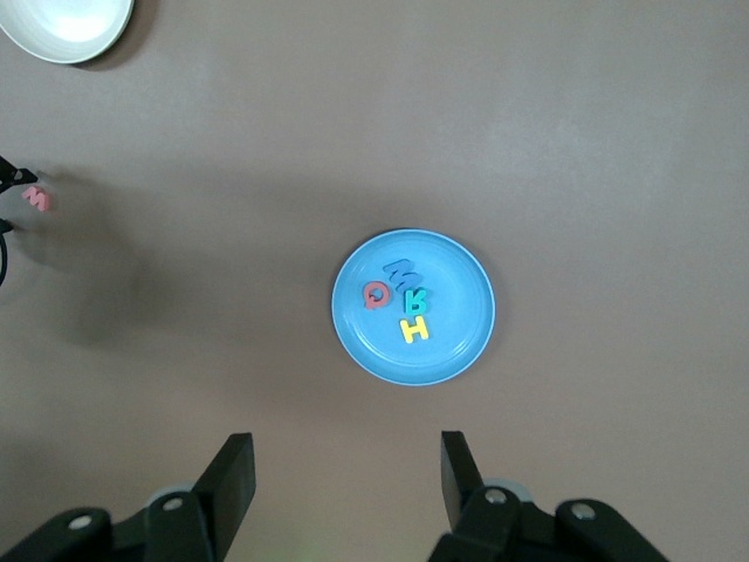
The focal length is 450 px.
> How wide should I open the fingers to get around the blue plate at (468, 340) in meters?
0.200 m.
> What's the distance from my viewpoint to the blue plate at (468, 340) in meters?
0.559 m.
